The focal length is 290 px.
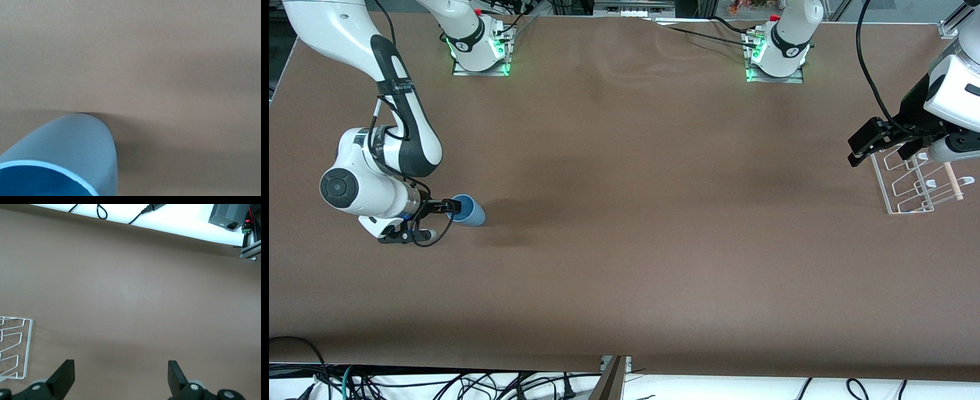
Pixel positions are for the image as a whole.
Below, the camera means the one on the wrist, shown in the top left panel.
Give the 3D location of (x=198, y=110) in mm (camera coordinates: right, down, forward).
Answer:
(55, 10, 227)

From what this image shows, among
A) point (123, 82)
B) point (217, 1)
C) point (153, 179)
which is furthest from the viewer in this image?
point (153, 179)

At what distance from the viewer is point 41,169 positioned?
0.227 metres

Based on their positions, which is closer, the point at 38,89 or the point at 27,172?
the point at 27,172

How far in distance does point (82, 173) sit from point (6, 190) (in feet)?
0.250

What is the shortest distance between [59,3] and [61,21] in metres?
0.012

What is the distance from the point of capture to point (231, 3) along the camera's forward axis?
7.98 inches

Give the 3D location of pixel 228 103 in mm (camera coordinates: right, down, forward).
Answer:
(79, 4, 222)

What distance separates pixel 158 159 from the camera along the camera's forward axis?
242 mm

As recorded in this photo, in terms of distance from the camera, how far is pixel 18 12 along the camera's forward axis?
8.71 inches

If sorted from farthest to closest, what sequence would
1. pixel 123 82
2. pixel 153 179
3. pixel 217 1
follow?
pixel 153 179
pixel 123 82
pixel 217 1

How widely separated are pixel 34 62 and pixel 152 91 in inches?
3.75

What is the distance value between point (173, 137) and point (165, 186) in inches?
1.85

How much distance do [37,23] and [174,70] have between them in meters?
0.109

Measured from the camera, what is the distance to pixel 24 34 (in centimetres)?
22.5

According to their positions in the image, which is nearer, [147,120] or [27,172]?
[27,172]

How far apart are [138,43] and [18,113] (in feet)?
0.378

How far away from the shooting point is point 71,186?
0.230 m

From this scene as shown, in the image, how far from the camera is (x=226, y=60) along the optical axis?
214 mm

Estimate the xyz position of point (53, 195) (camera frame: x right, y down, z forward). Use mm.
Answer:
(-57, 73, 217)

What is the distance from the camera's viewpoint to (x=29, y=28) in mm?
224

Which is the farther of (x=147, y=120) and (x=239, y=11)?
(x=147, y=120)

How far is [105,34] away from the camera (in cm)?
21.9
